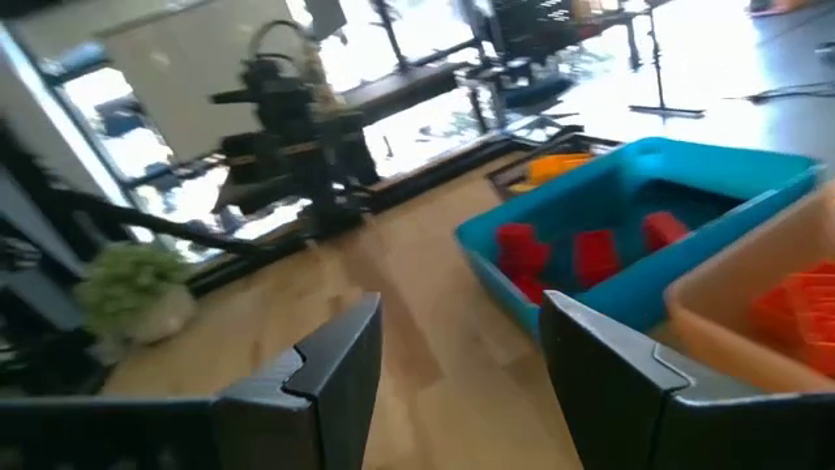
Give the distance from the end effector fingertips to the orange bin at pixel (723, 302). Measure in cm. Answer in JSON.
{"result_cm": 25.3}
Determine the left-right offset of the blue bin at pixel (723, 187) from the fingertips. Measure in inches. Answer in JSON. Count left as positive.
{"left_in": -11.1}
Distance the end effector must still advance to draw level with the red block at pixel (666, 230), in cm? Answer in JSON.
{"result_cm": 25.7}
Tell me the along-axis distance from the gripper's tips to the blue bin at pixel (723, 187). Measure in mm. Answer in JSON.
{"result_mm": 307}
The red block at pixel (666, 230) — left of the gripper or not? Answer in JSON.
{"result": false}
